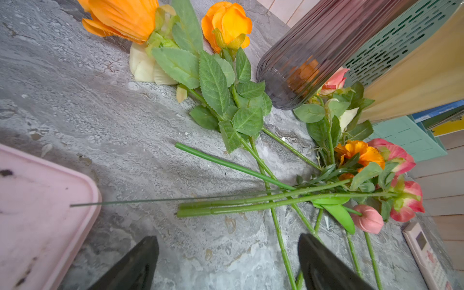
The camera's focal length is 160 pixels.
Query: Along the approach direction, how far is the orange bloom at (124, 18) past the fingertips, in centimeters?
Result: 8.6
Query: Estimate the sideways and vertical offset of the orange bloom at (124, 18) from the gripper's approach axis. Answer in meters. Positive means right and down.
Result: -0.076, -0.114
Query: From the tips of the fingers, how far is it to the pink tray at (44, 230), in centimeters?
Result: 9.7
